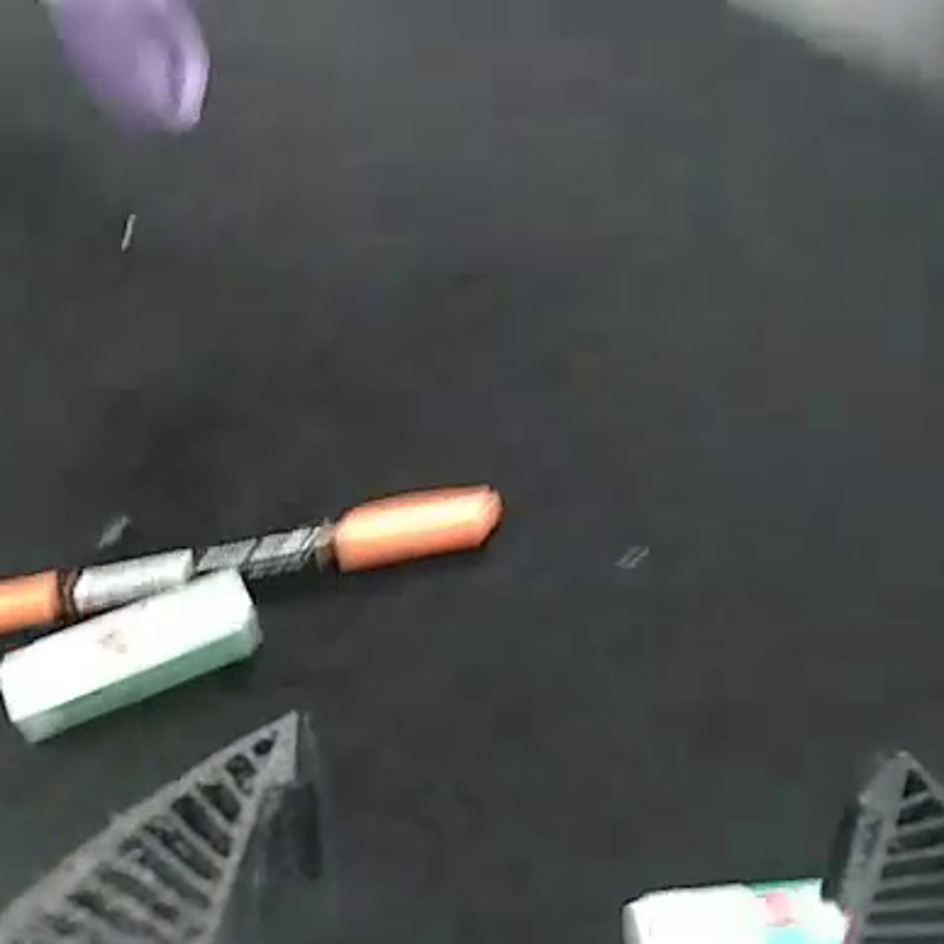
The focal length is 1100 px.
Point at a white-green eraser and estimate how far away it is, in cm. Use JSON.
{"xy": [125, 657], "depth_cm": 27.0}
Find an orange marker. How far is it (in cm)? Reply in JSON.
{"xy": [406, 525], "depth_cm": 29.0}
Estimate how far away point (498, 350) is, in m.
0.326
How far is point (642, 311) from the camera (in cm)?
33.3
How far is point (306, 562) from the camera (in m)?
0.294
